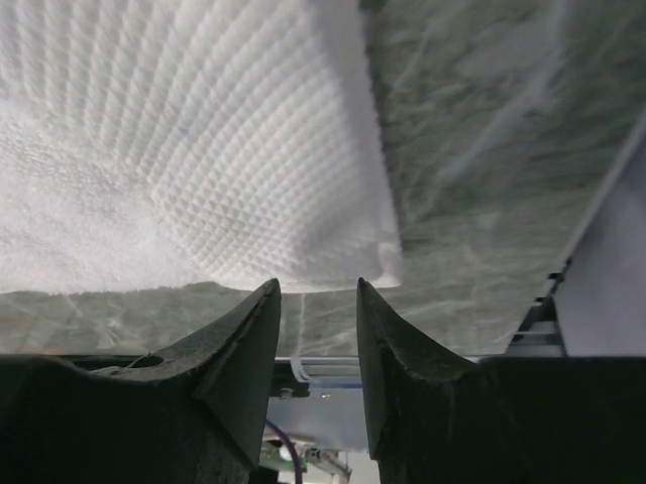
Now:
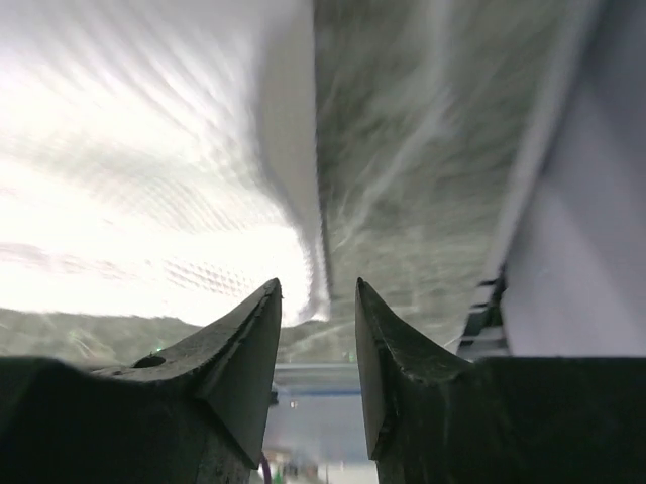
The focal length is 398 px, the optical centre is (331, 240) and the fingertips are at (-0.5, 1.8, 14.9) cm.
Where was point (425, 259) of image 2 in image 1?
[492, 251]
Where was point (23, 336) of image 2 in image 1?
[50, 323]
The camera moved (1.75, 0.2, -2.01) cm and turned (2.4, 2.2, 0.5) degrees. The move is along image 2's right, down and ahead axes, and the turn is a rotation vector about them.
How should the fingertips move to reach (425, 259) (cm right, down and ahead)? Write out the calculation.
In image 1: (492, 251)
Lens distortion: small
With the camera's turn undone = (492, 251) rotated by (-2.4, -2.2, -0.5) degrees = (475, 266)
Disparity in x = 475 - 425 = 50 px
Pixels from centre = 475 - 331 = 144 px
Depth = (focal length * move right - pixels from centre * move ahead) / disparity = (398 * 1.75 - 144 * (-2.01)) / 50 = (696.5 - (-289.44)) / 50 = 985.94 / 50 = 19.7 cm
Right of the camera = (x - centre x) * depth / focal length = (425 - 331) * 19.7 / 398 = 4.7 cm
Down from the camera = (y - centre y) * depth / focal length = (259 - 240) * 19.7 / 398 = 0.9 cm
From the fingertips = (right, down, depth) - fingertips = (4.7, 0.9, 19.7) - (-0.5, 1.8, 14.9) = (5.2, -0.9, 4.8) cm
Between the fingers? no
